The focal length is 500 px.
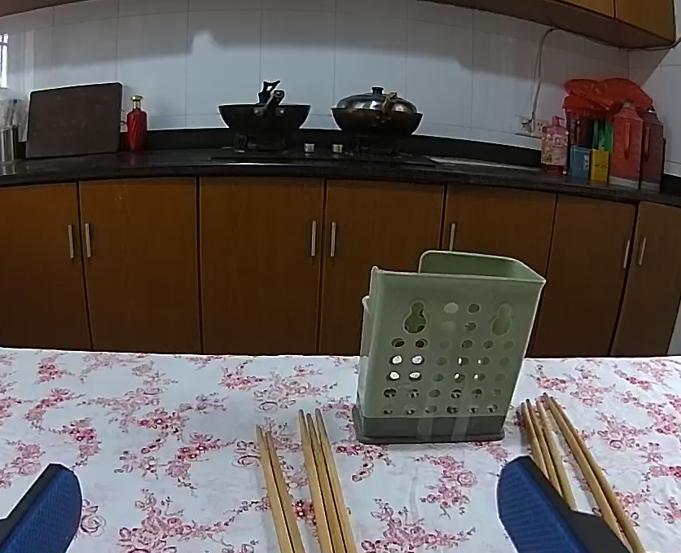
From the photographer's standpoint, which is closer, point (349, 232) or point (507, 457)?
point (507, 457)

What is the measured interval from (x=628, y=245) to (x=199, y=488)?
6.005 ft

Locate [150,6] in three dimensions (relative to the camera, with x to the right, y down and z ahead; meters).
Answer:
(-0.740, -1.126, 1.741)

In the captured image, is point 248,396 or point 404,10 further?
point 404,10

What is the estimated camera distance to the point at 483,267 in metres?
0.405

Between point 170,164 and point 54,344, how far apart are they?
728 millimetres

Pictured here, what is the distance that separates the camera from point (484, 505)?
31.5 cm

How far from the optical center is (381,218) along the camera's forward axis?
153.7 centimetres

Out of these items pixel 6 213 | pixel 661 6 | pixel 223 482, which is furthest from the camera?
pixel 661 6

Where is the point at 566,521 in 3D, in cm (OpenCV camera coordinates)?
(4.6, 4.7, 8.3)

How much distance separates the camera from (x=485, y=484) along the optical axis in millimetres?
339

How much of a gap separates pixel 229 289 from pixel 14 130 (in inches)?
47.89

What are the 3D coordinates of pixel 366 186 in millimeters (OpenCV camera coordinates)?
(82, -273, 1504)

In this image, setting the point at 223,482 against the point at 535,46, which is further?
the point at 535,46

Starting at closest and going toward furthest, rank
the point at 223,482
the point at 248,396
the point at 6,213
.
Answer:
the point at 223,482 < the point at 248,396 < the point at 6,213

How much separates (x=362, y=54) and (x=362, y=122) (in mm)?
464

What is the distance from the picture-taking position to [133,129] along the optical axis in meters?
1.798

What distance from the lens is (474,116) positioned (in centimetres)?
204.7

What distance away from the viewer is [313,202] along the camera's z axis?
1.495 meters

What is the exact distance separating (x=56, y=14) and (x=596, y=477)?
2317 millimetres

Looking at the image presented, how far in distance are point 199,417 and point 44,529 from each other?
32.3 centimetres

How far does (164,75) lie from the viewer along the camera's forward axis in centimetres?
182.8

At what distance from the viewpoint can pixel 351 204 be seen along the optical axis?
1512 mm
